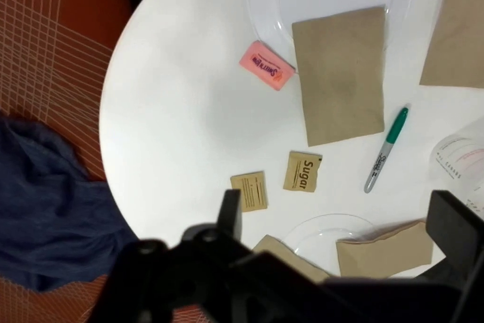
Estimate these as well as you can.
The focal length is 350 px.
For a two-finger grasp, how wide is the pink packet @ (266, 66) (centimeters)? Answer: About 3.5 centimeters.
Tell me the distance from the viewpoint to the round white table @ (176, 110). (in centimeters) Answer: About 44.1 centimeters.
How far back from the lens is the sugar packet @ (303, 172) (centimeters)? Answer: About 49.1 centimeters.
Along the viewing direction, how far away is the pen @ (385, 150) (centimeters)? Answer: About 48.2 centimeters.
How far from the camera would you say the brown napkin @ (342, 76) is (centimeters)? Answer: About 43.1 centimeters.
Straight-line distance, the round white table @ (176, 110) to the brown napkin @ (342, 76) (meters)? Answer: About 0.213 meters.
